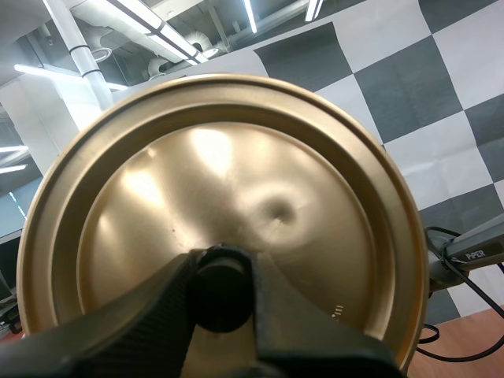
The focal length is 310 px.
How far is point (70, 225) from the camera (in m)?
0.143
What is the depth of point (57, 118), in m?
4.190
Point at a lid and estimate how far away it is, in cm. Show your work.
Pixel: (247, 161)
Endpoints: (37, 195), (421, 230)
Apparent size = sqrt((421 - 37)**2 + (230 - 195)**2) = 386 px
Actual size ~ 17.7 cm
Distance = focal length * actual size / apparent size = 310 * 17.7 / 386 = 14.2 cm
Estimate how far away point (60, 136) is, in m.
4.242
